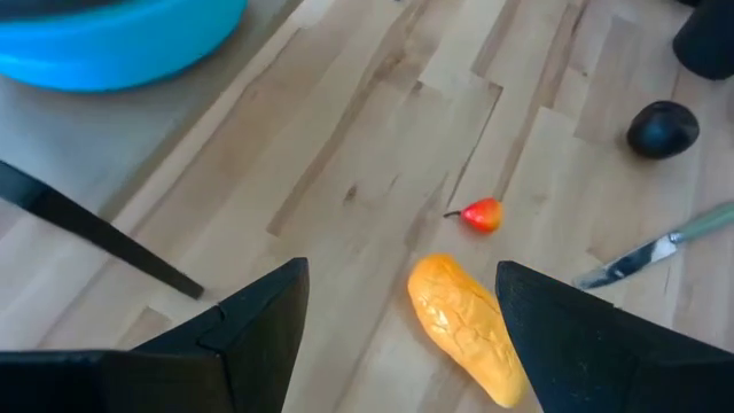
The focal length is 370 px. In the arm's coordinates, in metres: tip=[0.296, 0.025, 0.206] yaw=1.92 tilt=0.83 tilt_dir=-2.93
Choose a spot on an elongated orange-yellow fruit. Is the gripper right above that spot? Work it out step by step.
Elongated orange-yellow fruit: at (457, 308)
Spot straight below the gripper: (346, 352)
Error right in the picture ≈ 0.072 m
Error up in the picture ≈ 0.024 m
Picture right, in the arm's axes = (cos(yaw), sin(yaw)) = (cos(1.92), sin(1.92)) = (-0.342, 0.940)
Picture up, in the arm's axes = (-sin(yaw), cos(yaw)) = (-0.940, -0.342)
Move = error right × picture right + error up × picture up = 0.072 × (-0.342, 0.940) + 0.024 × (-0.940, -0.342) = (-0.047, 0.059) m
Goal = tip + move = (0.296, 0.025) + (-0.047, 0.059) = (0.249, 0.084) m
Length of the move = √((-0.047)² + 0.059²) = 0.075 m
Lined up (within 0.02 m)? 0.075 ≥ 0.02, so no
